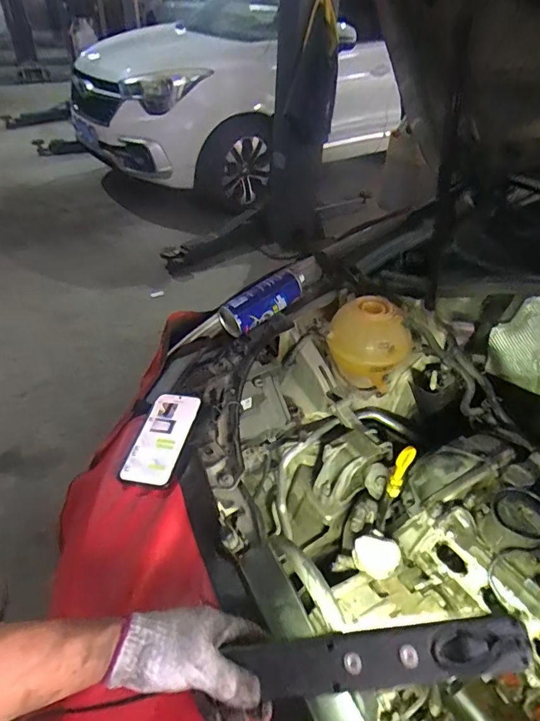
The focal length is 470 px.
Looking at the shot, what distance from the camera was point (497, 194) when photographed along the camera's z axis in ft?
3.418

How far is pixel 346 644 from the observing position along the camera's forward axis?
0.430 m

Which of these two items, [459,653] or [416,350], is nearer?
[459,653]

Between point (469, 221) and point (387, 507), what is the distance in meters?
0.685

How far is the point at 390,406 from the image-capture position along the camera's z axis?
1.007 m

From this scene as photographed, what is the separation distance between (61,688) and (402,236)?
1.030 m

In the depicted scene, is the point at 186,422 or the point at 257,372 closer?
the point at 186,422

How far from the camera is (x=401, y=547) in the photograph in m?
0.807

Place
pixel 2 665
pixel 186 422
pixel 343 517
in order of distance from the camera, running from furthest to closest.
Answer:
pixel 343 517 > pixel 186 422 > pixel 2 665

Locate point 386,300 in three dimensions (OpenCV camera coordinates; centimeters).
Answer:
(22.5, -11.7, 91.2)

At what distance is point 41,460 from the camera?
1785 mm

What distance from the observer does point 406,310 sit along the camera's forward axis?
933 millimetres

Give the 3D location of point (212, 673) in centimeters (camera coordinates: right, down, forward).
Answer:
(-5.0, 27.0, 40.7)

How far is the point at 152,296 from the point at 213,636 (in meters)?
2.349

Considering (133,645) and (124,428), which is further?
(124,428)

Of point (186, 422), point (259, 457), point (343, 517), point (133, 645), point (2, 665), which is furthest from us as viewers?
point (343, 517)

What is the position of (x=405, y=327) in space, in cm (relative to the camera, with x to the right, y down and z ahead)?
(24.8, -6.0, 86.0)

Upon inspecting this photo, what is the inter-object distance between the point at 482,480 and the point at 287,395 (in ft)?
1.357

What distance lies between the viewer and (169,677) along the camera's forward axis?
404mm

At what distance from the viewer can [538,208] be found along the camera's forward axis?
102.3 centimetres

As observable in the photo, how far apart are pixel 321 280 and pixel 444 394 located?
34.4 cm

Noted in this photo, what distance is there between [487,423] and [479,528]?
22.3 centimetres

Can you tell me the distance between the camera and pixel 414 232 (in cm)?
110.8
